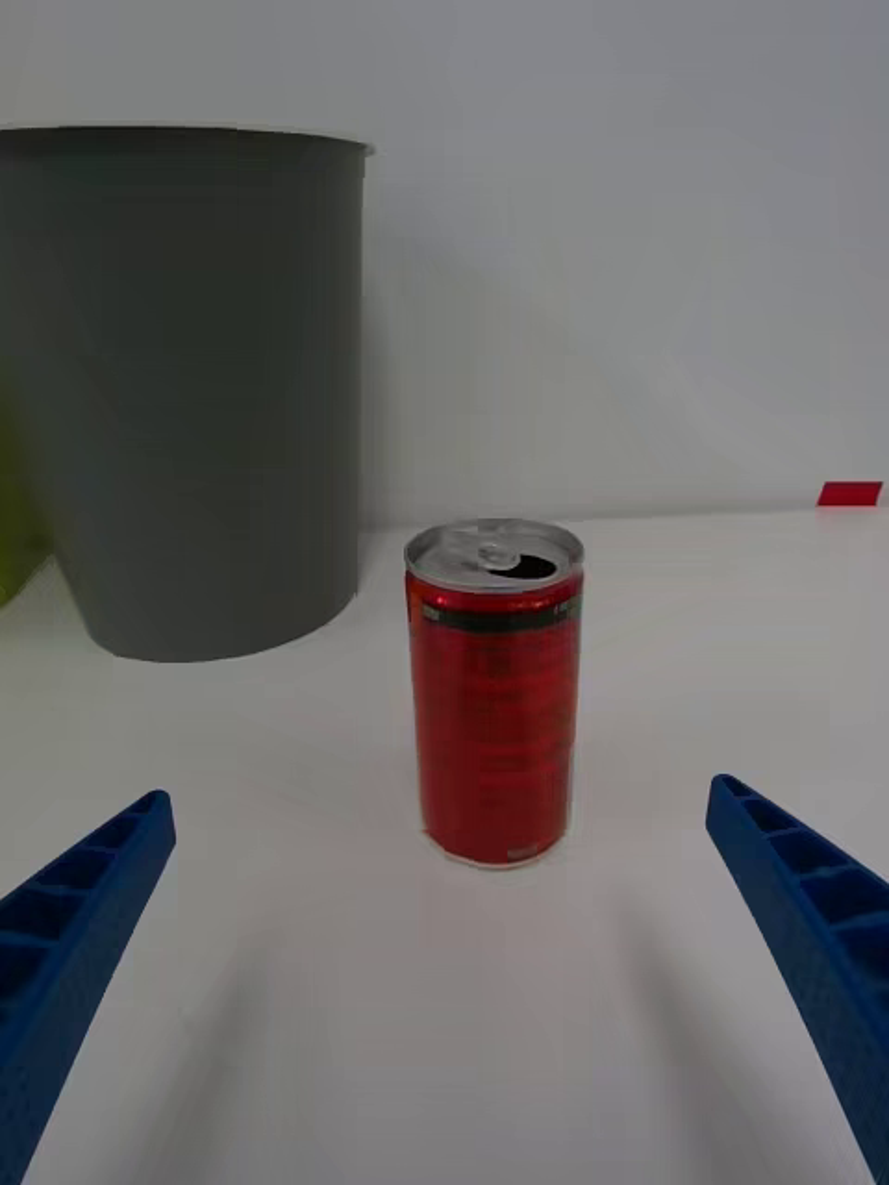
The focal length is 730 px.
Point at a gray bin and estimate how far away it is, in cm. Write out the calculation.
Position in the image: (195, 382)
Opposite edges: (184, 128), (184, 661)
Size in the image = 661 − 128 = 533 px
Real size ≈ 22.8 cm
Depth = focal length × real size / size in the image = 730 × 22.8 / 533 = 31.2 cm
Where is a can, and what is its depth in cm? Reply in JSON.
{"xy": [497, 713], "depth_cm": 20.4}
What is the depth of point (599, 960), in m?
0.202
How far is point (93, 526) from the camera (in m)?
0.328
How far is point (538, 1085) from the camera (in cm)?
17.2
